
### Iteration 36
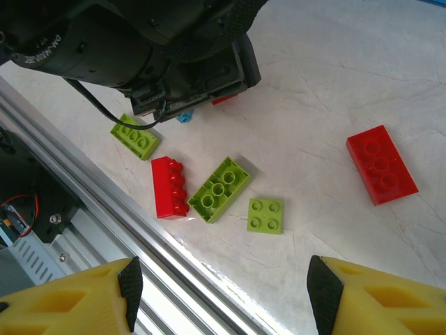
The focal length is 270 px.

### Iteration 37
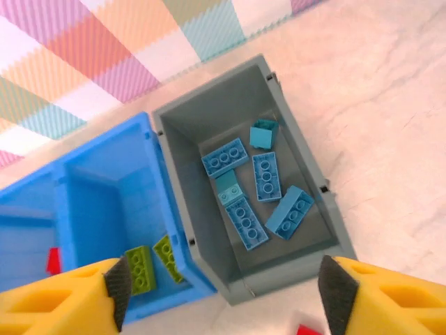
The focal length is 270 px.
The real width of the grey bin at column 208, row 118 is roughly 150mm.
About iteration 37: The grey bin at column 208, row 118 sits 382mm from the camera.
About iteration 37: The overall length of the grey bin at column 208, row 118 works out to 251mm.
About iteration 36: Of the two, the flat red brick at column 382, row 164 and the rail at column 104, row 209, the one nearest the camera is the flat red brick.
